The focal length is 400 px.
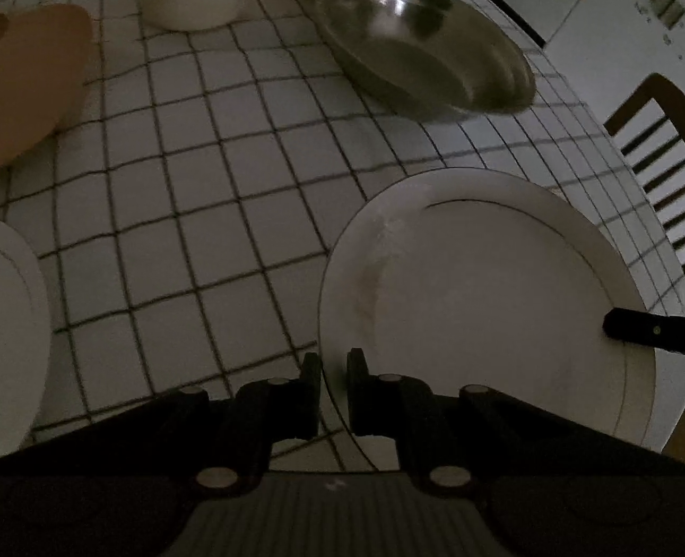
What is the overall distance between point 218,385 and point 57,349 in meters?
0.091

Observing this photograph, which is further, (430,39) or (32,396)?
(430,39)

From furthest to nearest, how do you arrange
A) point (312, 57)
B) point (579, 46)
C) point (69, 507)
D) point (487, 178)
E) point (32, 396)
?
point (579, 46), point (312, 57), point (487, 178), point (32, 396), point (69, 507)

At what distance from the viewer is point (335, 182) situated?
0.246 m

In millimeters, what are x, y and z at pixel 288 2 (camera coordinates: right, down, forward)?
(-51, -266, 315)

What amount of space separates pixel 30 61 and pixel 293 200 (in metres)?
0.256

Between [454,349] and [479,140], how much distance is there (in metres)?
0.197

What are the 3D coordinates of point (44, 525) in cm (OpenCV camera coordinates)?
(-4.3, 3.7, 3.7)

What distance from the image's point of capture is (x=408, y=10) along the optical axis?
29.7 centimetres

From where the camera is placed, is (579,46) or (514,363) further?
(579,46)

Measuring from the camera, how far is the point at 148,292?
19.1 centimetres

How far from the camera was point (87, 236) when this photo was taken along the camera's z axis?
0.191 m

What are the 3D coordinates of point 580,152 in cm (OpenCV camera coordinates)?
(24.8, -12.8, 34.4)

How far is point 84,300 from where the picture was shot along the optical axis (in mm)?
179

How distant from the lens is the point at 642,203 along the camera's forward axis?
1.133 ft

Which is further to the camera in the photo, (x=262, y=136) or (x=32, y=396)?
(x=262, y=136)

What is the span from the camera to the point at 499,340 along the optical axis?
186 millimetres

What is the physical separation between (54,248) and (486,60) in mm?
368

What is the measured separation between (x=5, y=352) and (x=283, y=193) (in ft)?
0.624

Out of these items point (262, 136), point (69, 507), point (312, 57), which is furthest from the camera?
point (312, 57)

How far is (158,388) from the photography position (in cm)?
17.5

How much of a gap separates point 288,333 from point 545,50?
7.277 ft

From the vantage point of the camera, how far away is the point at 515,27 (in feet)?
1.379
